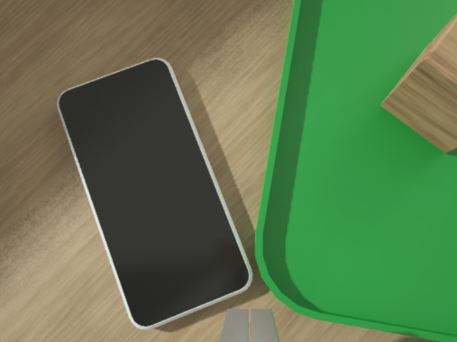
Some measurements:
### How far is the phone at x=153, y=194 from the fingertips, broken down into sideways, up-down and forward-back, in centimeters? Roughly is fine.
5 cm left / 2 cm up / 7 cm forward

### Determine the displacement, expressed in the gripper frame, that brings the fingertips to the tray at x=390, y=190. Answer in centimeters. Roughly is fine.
8 cm right / 2 cm up / 8 cm forward

